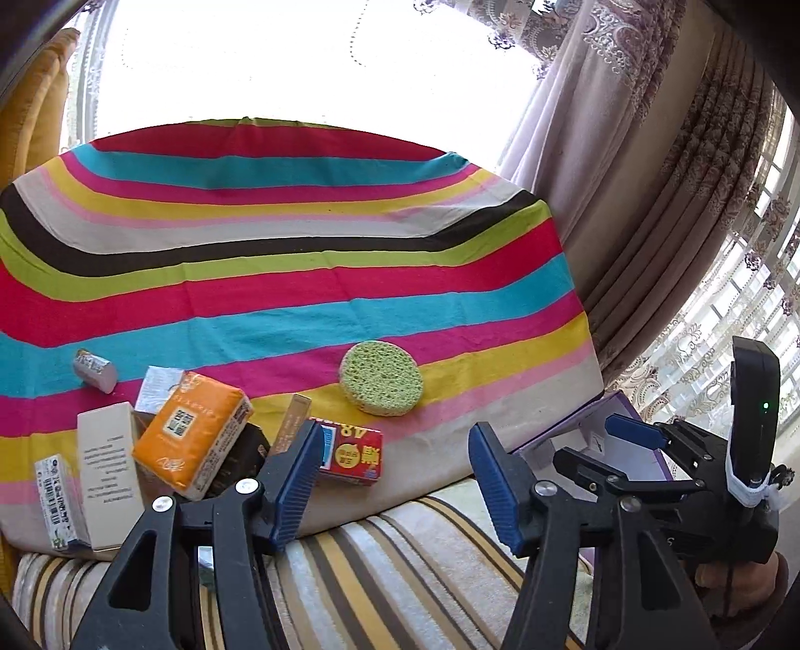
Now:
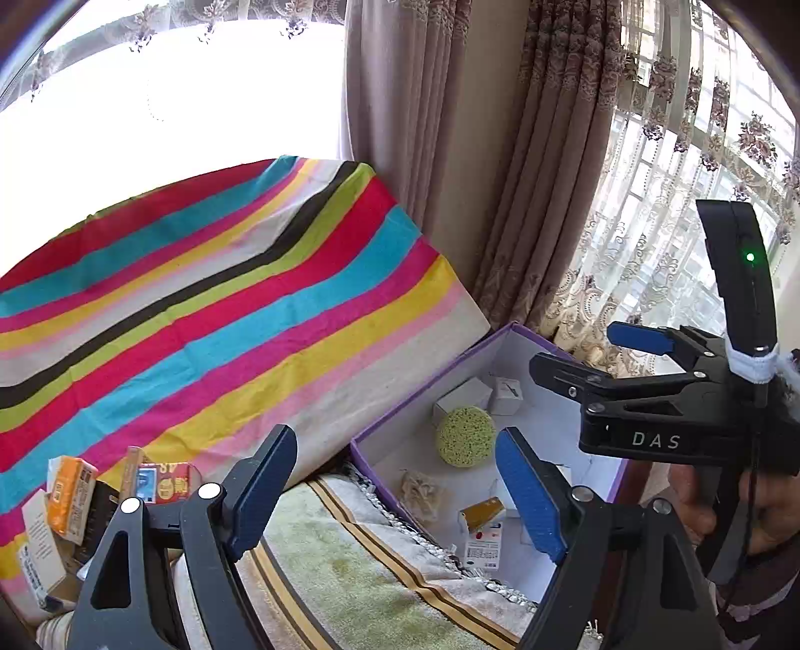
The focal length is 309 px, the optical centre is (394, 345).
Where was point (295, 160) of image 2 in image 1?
[465, 163]
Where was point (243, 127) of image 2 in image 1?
[427, 108]
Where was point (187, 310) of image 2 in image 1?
[348, 262]
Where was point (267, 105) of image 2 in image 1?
[456, 99]
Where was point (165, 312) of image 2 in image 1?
[321, 253]
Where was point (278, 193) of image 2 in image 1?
[444, 187]
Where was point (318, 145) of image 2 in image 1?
[480, 156]
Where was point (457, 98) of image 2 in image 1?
[618, 172]
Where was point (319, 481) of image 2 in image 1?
hidden
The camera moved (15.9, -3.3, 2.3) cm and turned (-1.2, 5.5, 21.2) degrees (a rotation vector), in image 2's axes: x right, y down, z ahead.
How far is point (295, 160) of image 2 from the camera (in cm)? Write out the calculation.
Match in image 1: (465, 163)
Lens distortion: too large to triangulate
Depth ≈ 56.8 cm
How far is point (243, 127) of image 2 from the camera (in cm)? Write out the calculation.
Match in image 1: (427, 108)
Lens distortion: too large to triangulate
Depth ≈ 48.5 cm
